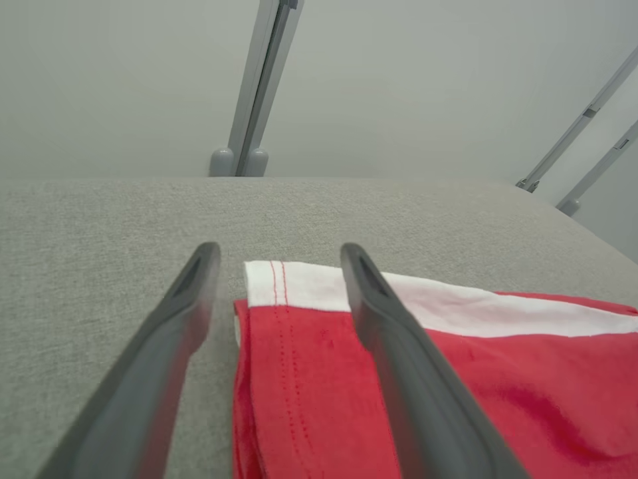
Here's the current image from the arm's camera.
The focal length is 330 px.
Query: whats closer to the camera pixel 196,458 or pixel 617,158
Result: pixel 196,458
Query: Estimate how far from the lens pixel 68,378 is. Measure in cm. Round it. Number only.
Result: 12
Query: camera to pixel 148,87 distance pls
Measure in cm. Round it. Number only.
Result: 40
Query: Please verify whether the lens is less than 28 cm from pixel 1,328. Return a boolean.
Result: True
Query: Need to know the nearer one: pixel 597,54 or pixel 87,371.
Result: pixel 87,371
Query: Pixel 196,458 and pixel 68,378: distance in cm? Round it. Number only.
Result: 6
